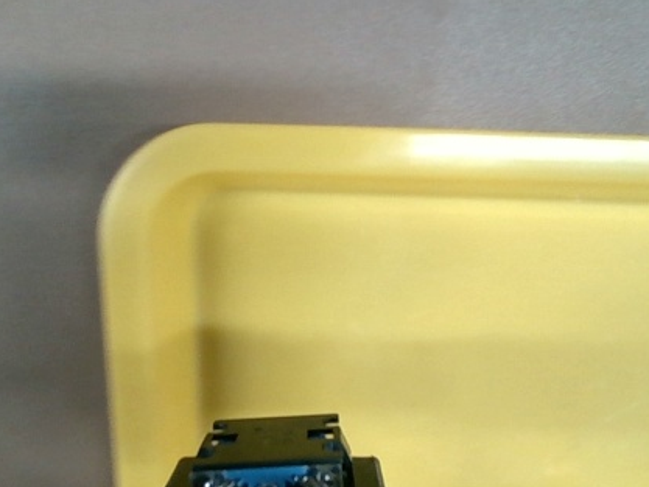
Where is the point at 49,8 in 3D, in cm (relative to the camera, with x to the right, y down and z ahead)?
(-9.0, -7.6, 19.7)

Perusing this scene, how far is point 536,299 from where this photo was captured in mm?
219

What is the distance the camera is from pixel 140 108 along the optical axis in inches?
8.03

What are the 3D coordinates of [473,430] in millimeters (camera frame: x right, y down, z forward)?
(58, 72, 230)

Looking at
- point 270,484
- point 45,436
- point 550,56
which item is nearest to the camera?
point 270,484

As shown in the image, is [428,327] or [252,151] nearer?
[252,151]

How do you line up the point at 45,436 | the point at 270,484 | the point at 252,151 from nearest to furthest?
1. the point at 270,484
2. the point at 252,151
3. the point at 45,436

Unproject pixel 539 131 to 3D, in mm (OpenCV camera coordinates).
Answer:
(73, -38, 206)

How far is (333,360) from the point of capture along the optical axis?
0.732 ft

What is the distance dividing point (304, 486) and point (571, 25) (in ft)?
0.548

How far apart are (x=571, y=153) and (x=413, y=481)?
138mm

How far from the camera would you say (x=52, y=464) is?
0.231m

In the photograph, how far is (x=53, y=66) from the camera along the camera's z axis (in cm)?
20.1

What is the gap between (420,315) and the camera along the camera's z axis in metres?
0.220

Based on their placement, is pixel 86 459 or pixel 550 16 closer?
pixel 550 16

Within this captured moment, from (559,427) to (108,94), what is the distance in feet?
0.673

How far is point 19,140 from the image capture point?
0.206 meters

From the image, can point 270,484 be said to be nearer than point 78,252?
Yes

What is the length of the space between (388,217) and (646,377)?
4.61 inches

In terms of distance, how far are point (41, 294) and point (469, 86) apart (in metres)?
0.168

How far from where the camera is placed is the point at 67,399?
225 millimetres

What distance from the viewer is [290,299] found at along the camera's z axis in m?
0.218

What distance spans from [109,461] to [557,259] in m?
0.187
